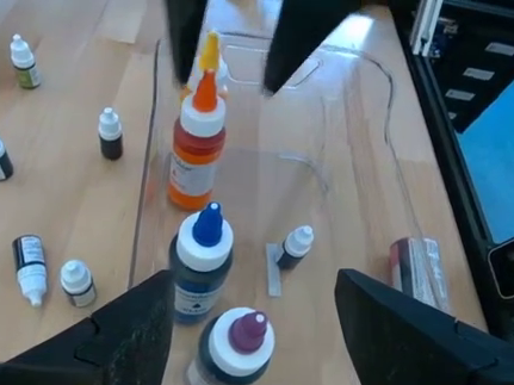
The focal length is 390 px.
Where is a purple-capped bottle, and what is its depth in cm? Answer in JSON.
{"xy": [228, 365], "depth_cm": 16.2}
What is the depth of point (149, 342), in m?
0.081
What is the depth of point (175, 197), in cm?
30.2
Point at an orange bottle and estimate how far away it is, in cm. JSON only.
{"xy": [199, 124], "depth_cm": 23.8}
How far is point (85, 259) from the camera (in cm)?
28.1
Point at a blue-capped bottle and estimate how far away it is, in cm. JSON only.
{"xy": [202, 242], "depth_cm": 18.7}
